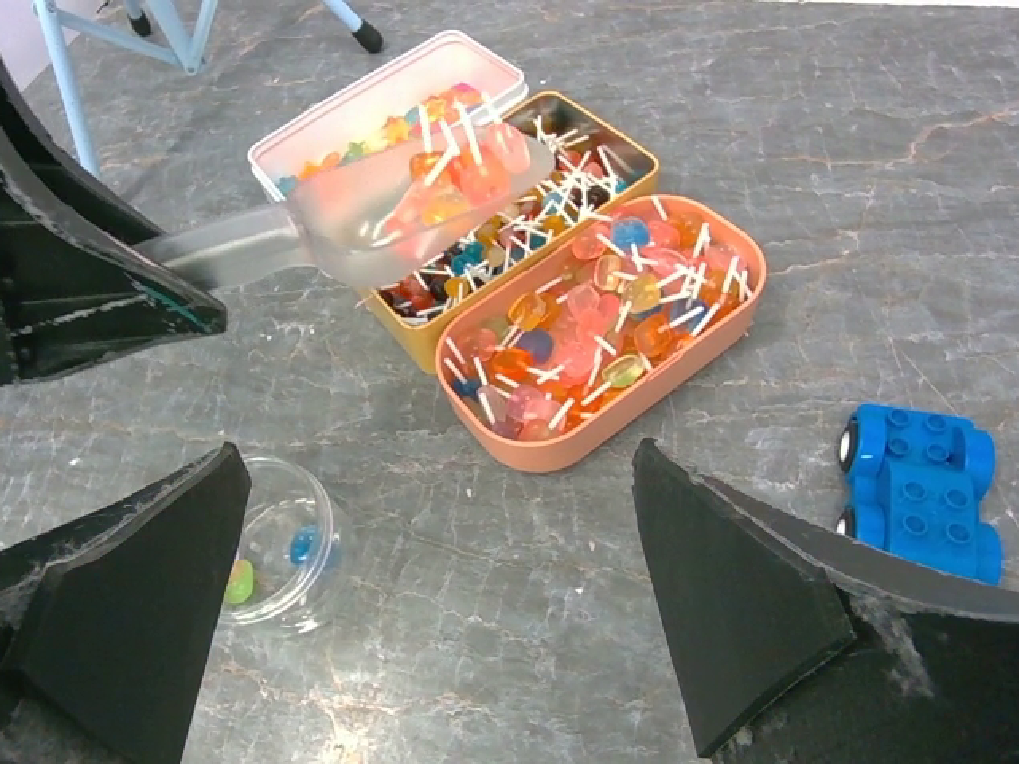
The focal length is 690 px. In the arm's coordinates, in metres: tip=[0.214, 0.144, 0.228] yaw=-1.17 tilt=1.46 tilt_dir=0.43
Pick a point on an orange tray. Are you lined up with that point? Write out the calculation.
Orange tray: pixel (543, 454)
Where the gripper would land, going straight down: (536, 661)
Offset right in the image ~ 0.013 m
Offset up in the image ~ 0.093 m
Image right, in the arm's axes = (cos(yaw), sin(yaw)) = (cos(-1.17), sin(-1.17)) = (0.390, -0.921)
Image up, in the arm's axes = (-sin(yaw), cos(yaw)) = (0.921, 0.390)
Move = offset right * image right + offset up * image up = 0.013 * (0.390, -0.921) + 0.093 * (0.921, 0.390) = (0.091, 0.024) m
Goal = tip + move = (0.214, 0.144) + (0.091, 0.024) = (0.305, 0.168) m
Length of the move = sqrt(0.091**2 + 0.024**2) = 0.094 m
Lined up (within 0.02 m)? 0.094 >= 0.02, so no
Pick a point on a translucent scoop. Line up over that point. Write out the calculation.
Translucent scoop: pixel (370, 218)
Where the gripper would land, going straight down: (536, 661)
Offset right in the image ~ -0.042 m
Offset up in the image ~ 0.144 m
Image right, in the arm's axes = (cos(yaw), sin(yaw)) = (cos(-1.17), sin(-1.17)) = (0.390, -0.921)
Image up, in the arm's axes = (-sin(yaw), cos(yaw)) = (0.921, 0.390)
Move = offset right * image right + offset up * image up = -0.042 * (0.390, -0.921) + 0.144 * (0.921, 0.390) = (0.116, 0.095) m
Goal = tip + move = (0.214, 0.144) + (0.116, 0.095) = (0.330, 0.239) m
Length of the move = sqrt(0.116**2 + 0.095**2) = 0.150 m
Lined up already (within 0.02 m)? 0.150 >= 0.02, so no
